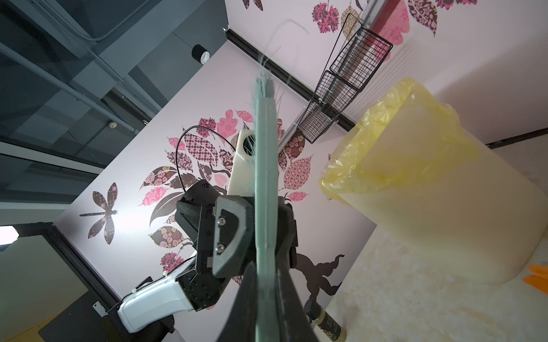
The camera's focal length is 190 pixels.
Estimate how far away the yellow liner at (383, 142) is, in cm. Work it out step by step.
True size ≈ 12.7 cm
Edge pixels: (366, 111), (408, 186)
Apparent size = √((408 − 366)² + (186 − 111)²) = 86 px
Distance = focal length × true size ÷ apparent size = 190 × 12.7 ÷ 86 = 28.1 cm
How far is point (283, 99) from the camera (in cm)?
87.6
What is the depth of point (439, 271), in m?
0.378
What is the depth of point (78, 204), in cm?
73.7
